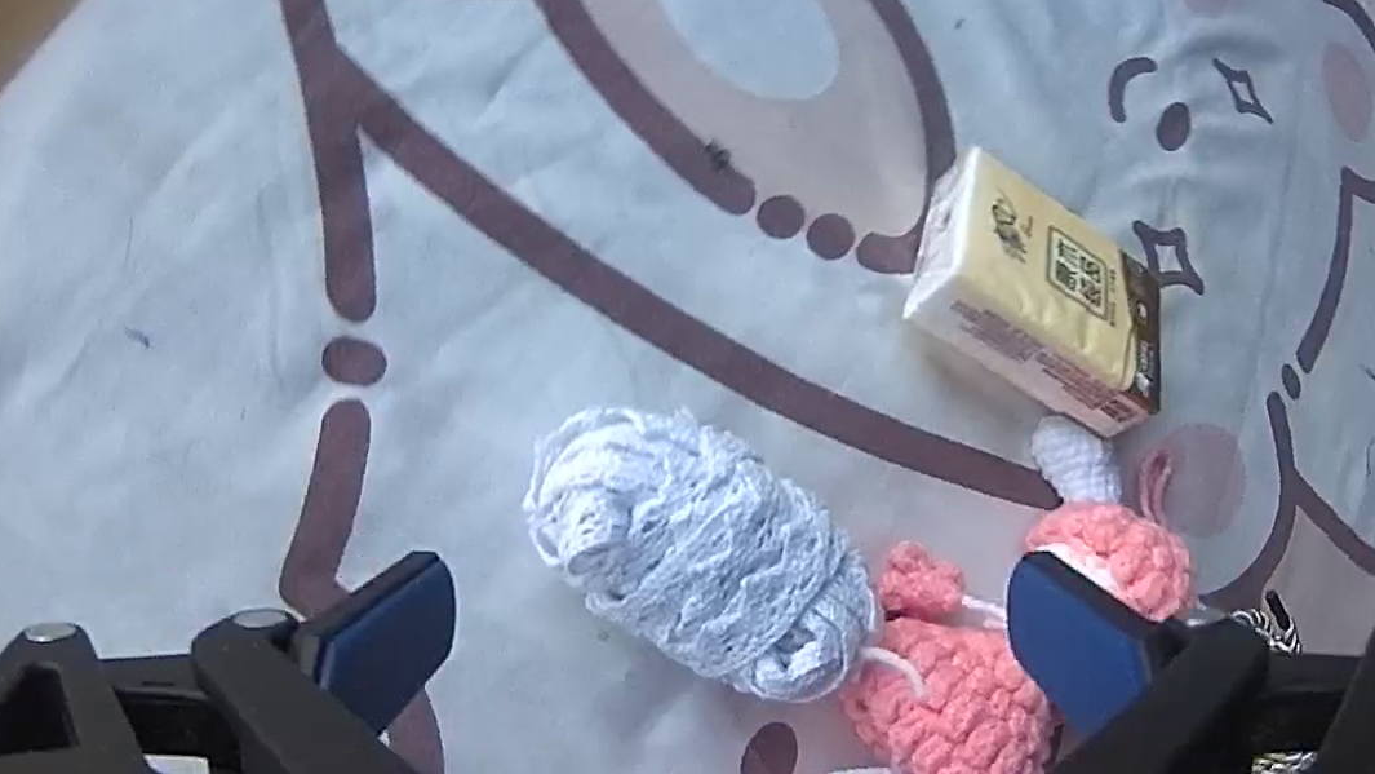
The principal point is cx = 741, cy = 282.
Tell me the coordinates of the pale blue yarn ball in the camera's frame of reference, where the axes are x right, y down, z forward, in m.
(-0.007, 0.042, 0.193)
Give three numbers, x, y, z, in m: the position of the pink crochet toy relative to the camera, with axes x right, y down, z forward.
(0.055, 0.078, 0.210)
